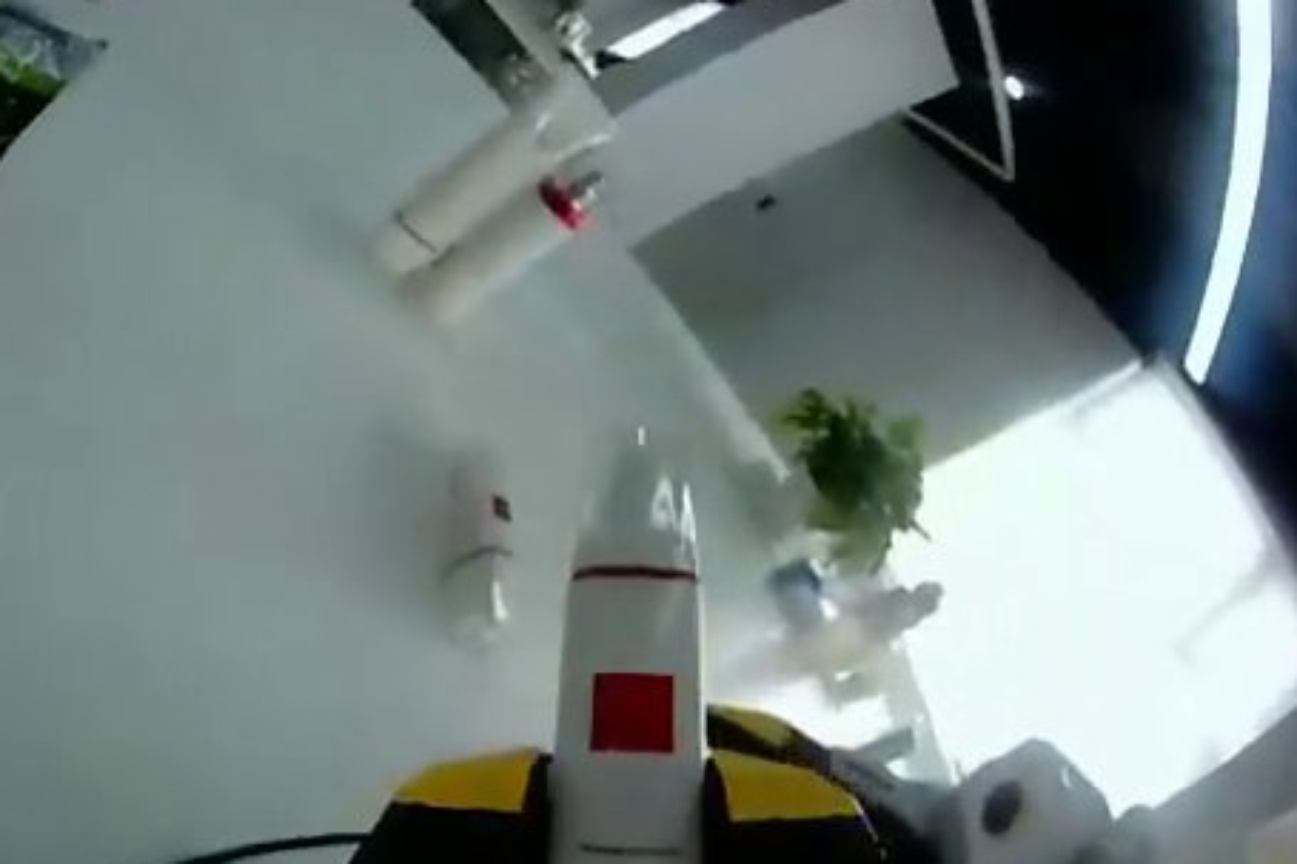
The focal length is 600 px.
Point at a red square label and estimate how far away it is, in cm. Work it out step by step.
Position in the image: (625, 722)
Opposite edges: (591, 714), (674, 714)
Size in the image = 674 − 591 = 83 px
Actual size ≈ 1.5 cm
Distance from the camera = focal length × actual size / size in the image = 600 × 1.5 / 83 = 10.8 cm
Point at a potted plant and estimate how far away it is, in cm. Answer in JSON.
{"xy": [850, 449], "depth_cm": 109.0}
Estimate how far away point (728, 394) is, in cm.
151.5
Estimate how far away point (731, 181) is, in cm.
263.9
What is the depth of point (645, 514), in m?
0.13
